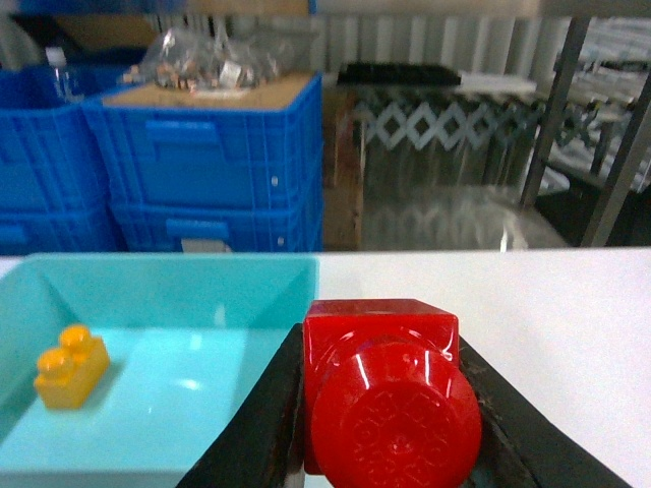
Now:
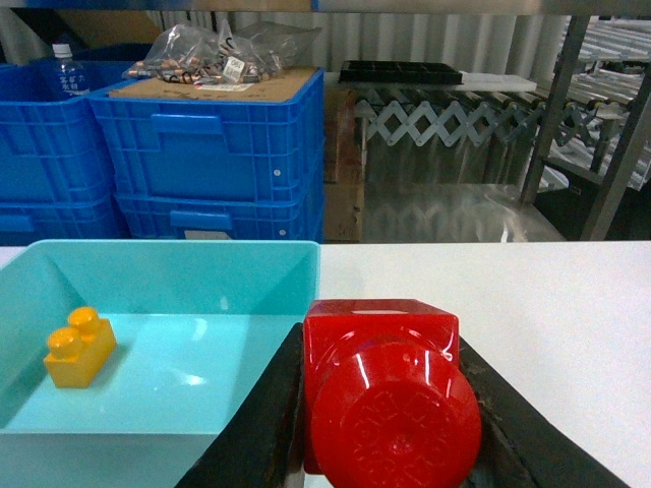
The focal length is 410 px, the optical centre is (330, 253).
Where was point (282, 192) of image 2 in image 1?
[280, 201]
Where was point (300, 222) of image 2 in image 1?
[299, 229]
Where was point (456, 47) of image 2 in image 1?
[455, 48]
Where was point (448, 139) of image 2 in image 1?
[447, 142]
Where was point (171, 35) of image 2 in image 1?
[166, 40]
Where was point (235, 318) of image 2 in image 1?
[232, 333]
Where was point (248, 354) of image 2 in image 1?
[246, 371]
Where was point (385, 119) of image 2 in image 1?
[383, 121]
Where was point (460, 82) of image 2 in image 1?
[459, 84]
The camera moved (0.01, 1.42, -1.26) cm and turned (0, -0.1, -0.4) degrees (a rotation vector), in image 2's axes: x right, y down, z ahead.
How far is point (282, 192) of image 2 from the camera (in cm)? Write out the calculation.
Same point in image 1: (280, 201)
Lens distortion: small
Corrected for the turn = (280, 201) rotated by (0, 0.1, 0.4) degrees = (281, 201)
Parallax in y = 201 - 192 = 9 px, too small to triangulate
Estimated depth ≈ 64.9 cm
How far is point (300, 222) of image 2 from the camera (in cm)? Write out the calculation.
Same point in image 1: (299, 229)
Lens distortion: small
Corrected for the turn = (299, 229) rotated by (0, 0.1, 0.4) degrees = (300, 229)
Parallax in y = 229 - 222 = 7 px, too small to triangulate
Estimated depth ≈ 70.9 cm
